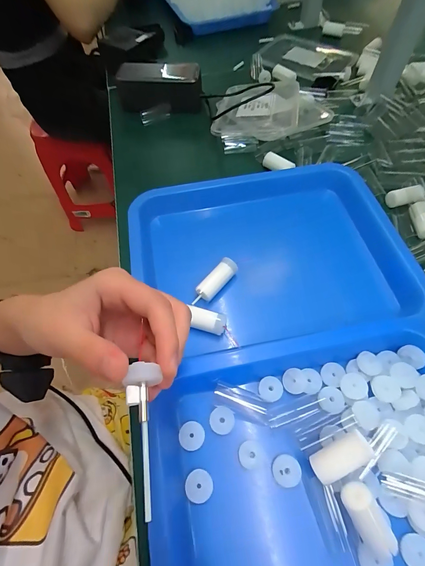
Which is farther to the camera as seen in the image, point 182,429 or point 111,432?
point 111,432

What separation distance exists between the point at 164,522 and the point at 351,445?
0.488 feet

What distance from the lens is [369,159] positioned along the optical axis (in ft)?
1.273

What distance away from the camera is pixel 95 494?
0.336 meters

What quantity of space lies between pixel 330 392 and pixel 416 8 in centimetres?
50.1

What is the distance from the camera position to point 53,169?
1031 millimetres

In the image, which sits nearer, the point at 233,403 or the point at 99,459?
the point at 233,403

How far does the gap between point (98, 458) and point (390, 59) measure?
2.300 ft

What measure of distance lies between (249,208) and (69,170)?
1.209m

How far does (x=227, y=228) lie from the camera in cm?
37.7

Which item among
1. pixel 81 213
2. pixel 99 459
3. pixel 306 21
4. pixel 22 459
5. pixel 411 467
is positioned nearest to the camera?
pixel 411 467

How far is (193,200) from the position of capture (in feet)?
1.147

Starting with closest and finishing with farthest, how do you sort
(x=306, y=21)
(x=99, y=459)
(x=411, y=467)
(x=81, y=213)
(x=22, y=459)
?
(x=411, y=467) → (x=22, y=459) → (x=99, y=459) → (x=306, y=21) → (x=81, y=213)

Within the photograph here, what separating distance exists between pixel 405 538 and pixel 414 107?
1.810 ft

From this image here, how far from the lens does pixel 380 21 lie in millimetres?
644

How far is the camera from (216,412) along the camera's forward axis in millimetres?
238

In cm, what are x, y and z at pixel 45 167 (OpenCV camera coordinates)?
(-59.5, -41.1, 100.7)

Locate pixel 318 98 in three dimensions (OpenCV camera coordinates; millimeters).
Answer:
(171, -299, 458)

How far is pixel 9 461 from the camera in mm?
273

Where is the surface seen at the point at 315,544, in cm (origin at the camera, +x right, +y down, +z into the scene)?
(7.3, 18.5, 20.0)

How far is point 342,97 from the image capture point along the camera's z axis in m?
0.457

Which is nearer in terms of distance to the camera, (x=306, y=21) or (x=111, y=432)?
(x=111, y=432)

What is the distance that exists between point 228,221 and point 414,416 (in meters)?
0.277
